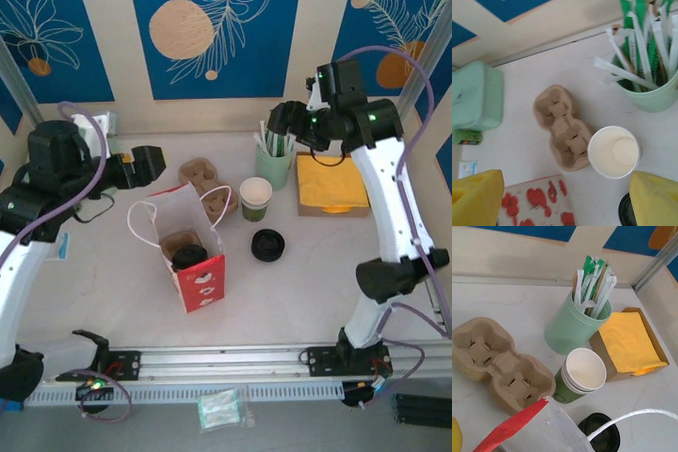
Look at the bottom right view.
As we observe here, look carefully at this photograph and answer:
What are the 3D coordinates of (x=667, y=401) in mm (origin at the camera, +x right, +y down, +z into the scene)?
(298, 183, 701)

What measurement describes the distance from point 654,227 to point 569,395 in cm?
58.4

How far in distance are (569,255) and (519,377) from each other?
40.6 cm

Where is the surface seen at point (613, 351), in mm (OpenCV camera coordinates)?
(126, 31, 644)

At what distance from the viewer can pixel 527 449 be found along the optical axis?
0.362m

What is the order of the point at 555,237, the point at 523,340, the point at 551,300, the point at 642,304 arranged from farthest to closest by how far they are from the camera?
1. the point at 642,304
2. the point at 551,300
3. the point at 555,237
4. the point at 523,340

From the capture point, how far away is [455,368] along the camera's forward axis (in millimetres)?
501

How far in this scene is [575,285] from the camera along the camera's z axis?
52.3cm

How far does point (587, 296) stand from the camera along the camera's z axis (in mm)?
548

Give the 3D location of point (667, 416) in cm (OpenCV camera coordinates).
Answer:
(28.3, 21.5, 66.9)

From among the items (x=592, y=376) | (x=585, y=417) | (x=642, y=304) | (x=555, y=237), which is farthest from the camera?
(x=642, y=304)

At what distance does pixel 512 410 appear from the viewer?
0.430 meters

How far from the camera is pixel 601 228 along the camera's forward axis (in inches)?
26.61

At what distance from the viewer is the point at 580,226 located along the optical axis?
2.117 feet

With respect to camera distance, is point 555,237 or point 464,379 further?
point 555,237

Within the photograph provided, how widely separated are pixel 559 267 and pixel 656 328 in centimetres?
45.3

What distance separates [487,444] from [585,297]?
394mm

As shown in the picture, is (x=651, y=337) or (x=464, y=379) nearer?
(x=464, y=379)

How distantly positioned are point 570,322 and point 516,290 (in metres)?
0.218

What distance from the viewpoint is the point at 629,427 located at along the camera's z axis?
597 millimetres

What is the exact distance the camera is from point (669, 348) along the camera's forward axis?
905 mm

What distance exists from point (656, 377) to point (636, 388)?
99 mm
